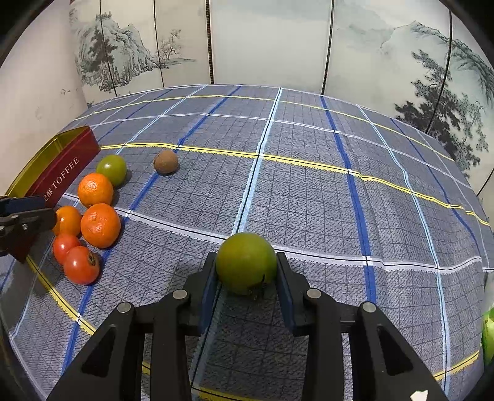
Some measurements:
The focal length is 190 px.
Width-wise, the green fruit seen at (246, 258) comes in at 1.3 in.
Looking through the camera, the small brown fruit seen at (165, 162) is about 7.0 in away.
